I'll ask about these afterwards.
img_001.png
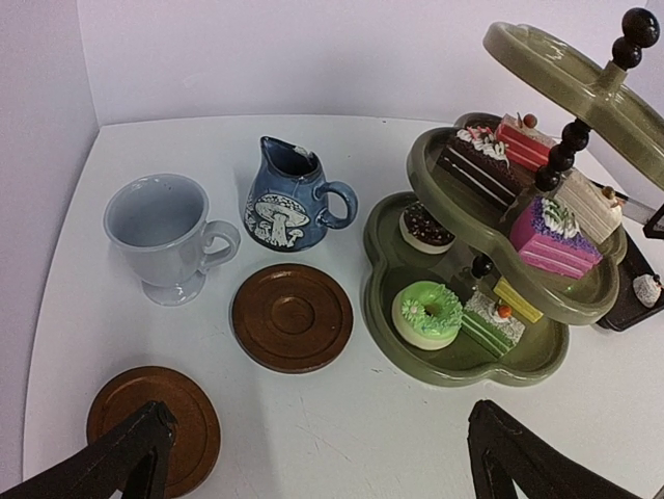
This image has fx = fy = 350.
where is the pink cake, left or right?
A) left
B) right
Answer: B
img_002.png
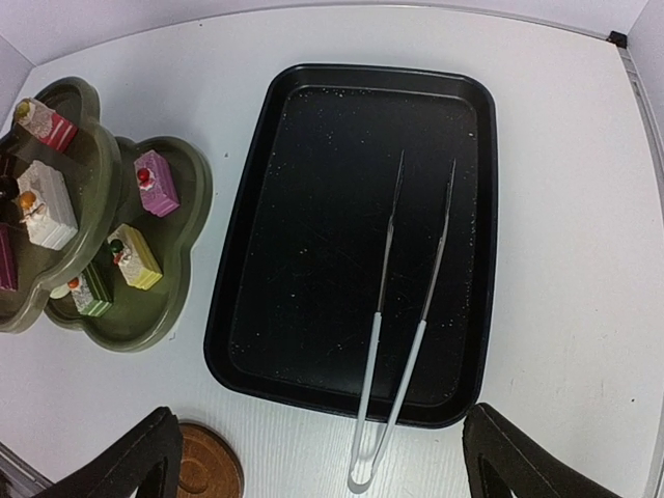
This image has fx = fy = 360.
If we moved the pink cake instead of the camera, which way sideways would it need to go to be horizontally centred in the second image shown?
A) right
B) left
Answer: A
